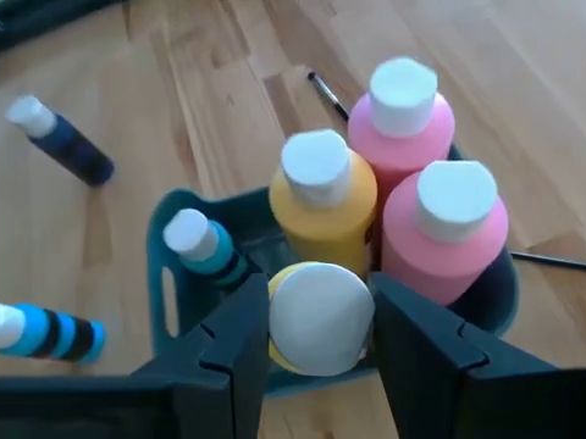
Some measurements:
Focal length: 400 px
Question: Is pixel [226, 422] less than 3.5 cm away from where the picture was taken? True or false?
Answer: false

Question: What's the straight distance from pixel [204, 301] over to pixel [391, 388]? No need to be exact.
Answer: about 22 cm

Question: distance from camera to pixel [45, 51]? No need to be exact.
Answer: about 49 cm

